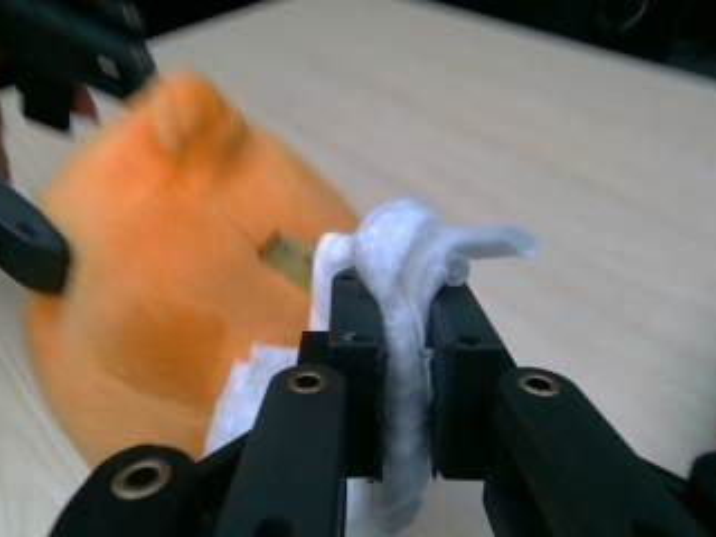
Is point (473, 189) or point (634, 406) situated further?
point (473, 189)

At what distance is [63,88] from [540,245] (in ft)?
0.79

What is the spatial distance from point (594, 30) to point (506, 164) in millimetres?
1434

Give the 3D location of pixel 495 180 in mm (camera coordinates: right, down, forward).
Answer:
(90, -58, 323)

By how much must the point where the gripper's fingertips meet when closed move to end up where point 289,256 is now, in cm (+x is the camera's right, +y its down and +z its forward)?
(-2.3, -0.9, 0.5)

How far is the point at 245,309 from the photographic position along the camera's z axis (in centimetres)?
10.9

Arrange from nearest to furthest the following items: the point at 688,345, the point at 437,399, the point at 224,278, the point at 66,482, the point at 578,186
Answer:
the point at 437,399, the point at 224,278, the point at 66,482, the point at 688,345, the point at 578,186

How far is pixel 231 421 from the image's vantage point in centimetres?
9.5

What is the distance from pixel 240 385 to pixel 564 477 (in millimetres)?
65

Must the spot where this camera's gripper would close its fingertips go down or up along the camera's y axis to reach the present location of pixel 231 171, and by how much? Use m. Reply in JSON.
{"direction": "up", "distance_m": 0.032}

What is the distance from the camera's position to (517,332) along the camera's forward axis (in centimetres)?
23.8

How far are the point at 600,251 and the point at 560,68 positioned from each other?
0.24m

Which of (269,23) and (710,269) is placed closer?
(710,269)

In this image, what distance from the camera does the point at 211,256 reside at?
113 mm

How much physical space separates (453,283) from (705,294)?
0.22 metres

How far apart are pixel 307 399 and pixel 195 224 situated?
0.08 m

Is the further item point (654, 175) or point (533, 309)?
point (654, 175)

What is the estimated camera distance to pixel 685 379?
217 mm

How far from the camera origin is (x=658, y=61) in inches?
55.80

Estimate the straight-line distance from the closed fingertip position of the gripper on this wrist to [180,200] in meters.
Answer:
0.06

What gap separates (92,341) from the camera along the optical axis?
12.5cm

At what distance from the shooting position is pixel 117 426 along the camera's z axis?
0.11 m

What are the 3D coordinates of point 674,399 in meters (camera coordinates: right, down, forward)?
(0.136, 0.056, 0.210)

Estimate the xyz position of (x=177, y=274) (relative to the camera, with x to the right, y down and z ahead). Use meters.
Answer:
(-0.046, 0.001, 0.124)

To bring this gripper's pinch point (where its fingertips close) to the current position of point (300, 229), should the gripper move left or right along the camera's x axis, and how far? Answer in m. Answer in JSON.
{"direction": "left", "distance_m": 0.021}

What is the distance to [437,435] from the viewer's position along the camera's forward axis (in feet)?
0.26

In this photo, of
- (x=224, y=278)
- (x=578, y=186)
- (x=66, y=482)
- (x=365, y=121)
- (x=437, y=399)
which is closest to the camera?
(x=437, y=399)
